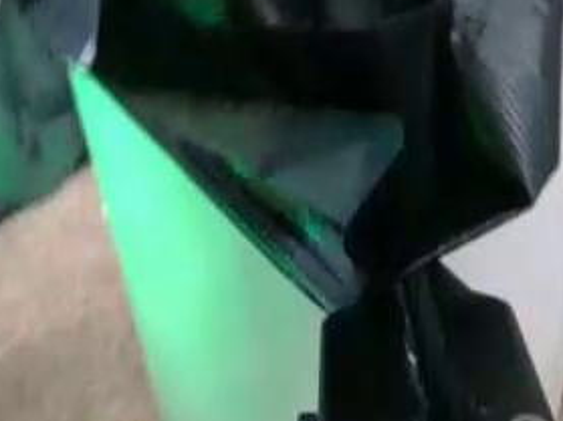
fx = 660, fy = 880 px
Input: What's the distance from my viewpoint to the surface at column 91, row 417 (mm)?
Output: Its depth is about 423 millimetres.
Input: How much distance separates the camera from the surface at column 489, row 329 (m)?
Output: 0.115 metres from the camera.
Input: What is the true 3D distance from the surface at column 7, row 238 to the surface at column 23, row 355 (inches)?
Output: Close to 5.2 inches.
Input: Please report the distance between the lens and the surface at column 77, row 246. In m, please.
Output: The camera is 0.556 metres from the surface at column 77, row 246.
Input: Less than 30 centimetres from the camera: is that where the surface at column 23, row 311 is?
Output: Nope
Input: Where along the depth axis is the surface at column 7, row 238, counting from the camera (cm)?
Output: The camera is 57.6 centimetres from the surface at column 7, row 238.
